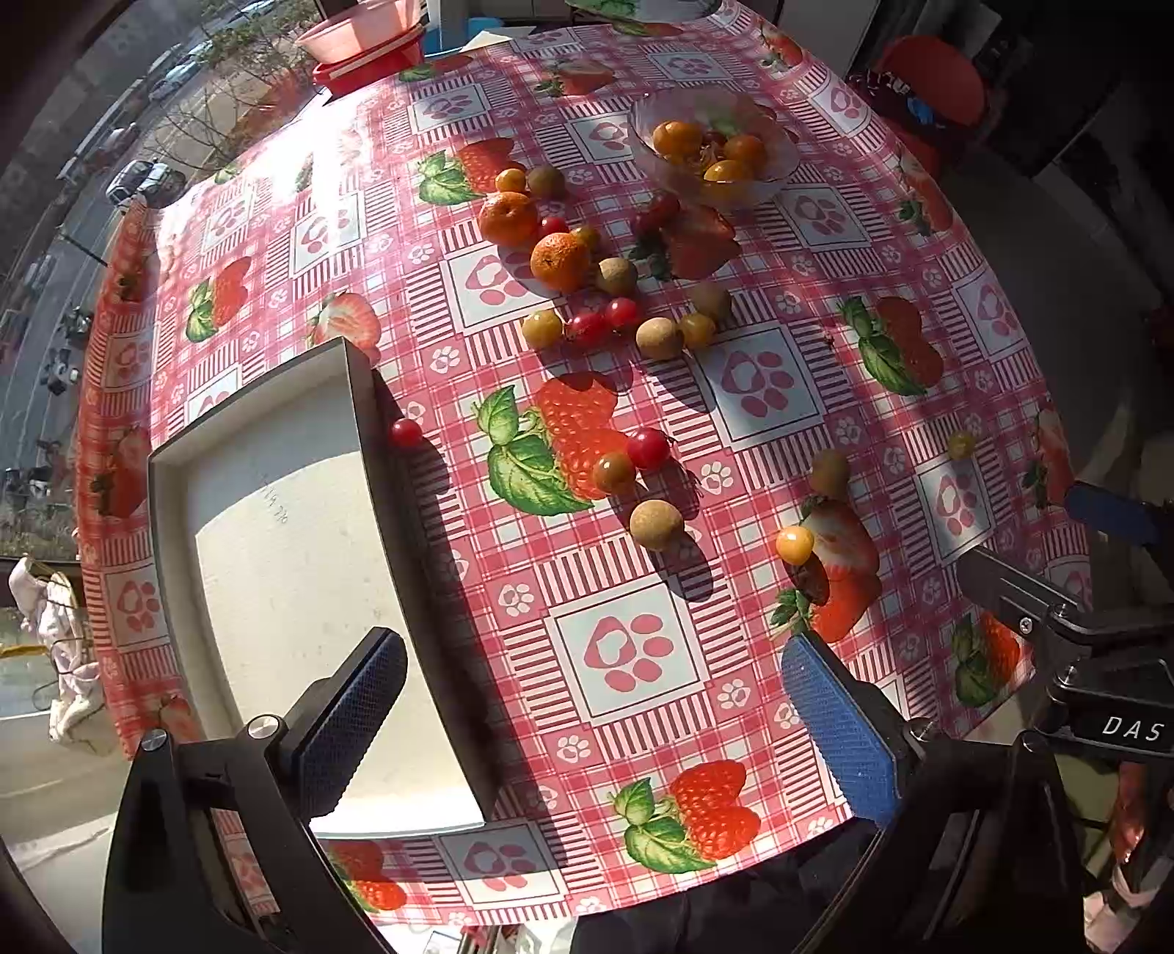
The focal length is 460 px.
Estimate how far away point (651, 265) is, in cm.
26.0
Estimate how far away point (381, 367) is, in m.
0.254
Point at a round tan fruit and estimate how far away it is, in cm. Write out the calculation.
Location: (654, 525)
Edge pixels: (635, 507), (674, 540)
Span in pixels = √((674 − 635)² + (540 − 507)²) = 51 px
True span ≈ 2.5 cm
Depth = focal length × true span / span in pixels = 460 × 2.5 / 51 = 22.5 cm
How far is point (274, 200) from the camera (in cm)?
27.8
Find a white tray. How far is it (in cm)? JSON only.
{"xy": [283, 548], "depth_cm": 23.6}
